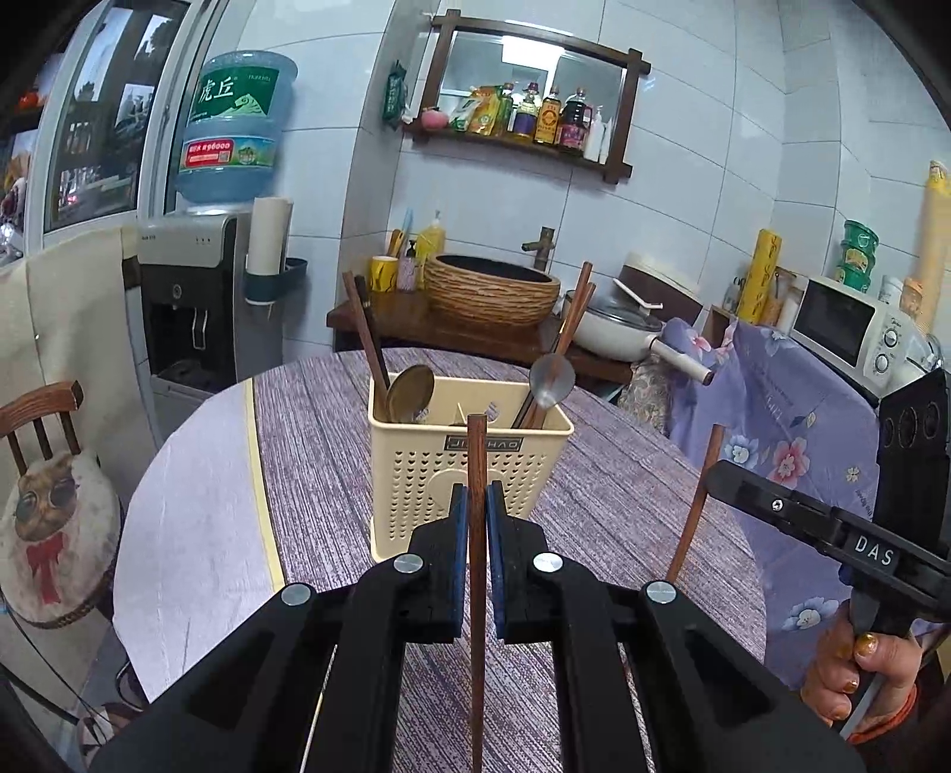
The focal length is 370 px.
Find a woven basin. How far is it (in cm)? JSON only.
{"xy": [493, 292], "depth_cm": 82.4}
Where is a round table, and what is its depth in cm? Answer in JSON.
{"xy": [197, 506], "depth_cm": 27.1}
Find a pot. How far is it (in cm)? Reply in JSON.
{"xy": [618, 332], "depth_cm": 81.7}
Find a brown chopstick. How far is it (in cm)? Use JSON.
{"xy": [475, 451], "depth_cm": 11.9}
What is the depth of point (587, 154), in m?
0.925
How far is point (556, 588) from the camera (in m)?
0.069
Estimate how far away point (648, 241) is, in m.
1.118
